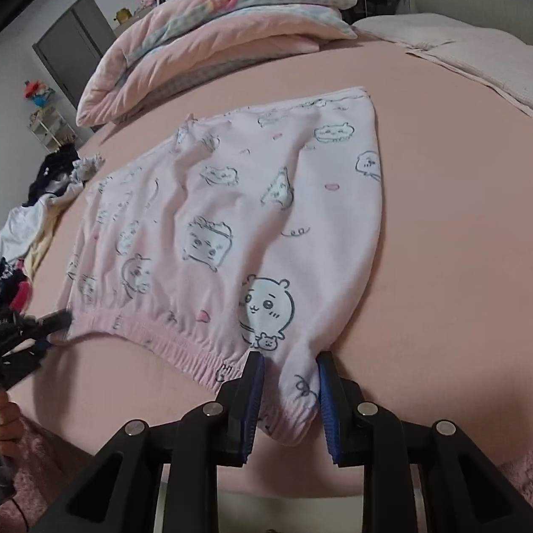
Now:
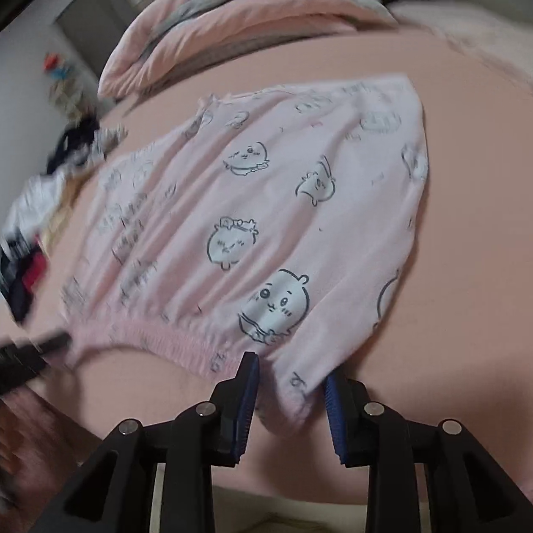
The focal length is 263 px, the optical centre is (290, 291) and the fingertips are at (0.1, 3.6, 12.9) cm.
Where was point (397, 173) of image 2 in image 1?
[353, 178]
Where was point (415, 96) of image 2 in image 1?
[368, 105]
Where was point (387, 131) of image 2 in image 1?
[341, 140]
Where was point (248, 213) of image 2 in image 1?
[222, 221]
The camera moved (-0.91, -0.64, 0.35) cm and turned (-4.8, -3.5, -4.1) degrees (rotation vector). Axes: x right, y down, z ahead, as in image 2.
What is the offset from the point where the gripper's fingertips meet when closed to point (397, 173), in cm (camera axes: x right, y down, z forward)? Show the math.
In image 1: (353, 178)
Lens distortion: too large to triangulate
Depth ≈ 14.3 cm
Right of the camera ≈ 6.7 cm
Down from the camera ≈ -7.4 cm
Offset = (right, down, depth) − fingertips = (6.7, -7.4, 14.3) − (0.1, 3.6, 12.9) = (6.6, -11.0, 1.4) cm
Between the fingers? no
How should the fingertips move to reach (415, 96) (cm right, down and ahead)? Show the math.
In image 1: (368, 105)
Lens distortion: too large to triangulate
Depth ≈ 18.3 cm
Right of the camera ≈ 12.3 cm
Down from the camera ≈ -19.2 cm
Offset = (right, down, depth) − fingertips = (12.3, -19.2, 18.3) − (0.1, 3.6, 12.9) = (12.2, -22.8, 5.4) cm
Between the fingers? no
